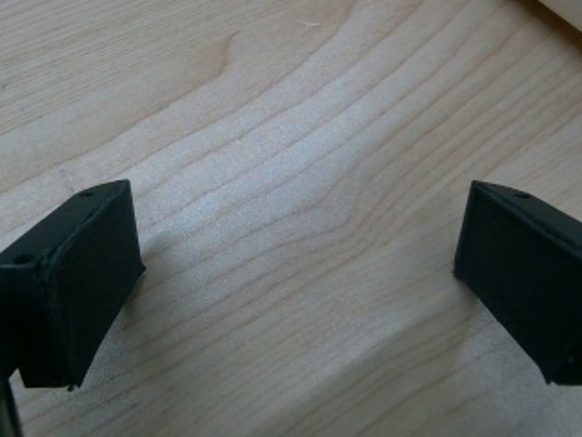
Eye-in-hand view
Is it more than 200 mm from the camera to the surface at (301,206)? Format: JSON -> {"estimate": false}
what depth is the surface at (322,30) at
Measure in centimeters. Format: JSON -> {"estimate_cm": 14.0}
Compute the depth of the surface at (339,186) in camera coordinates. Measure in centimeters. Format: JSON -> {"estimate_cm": 12.0}
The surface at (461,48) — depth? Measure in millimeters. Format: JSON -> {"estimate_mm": 143}
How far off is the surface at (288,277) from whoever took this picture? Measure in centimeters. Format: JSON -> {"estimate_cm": 11.0}
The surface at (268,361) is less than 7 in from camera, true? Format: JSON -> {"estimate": true}
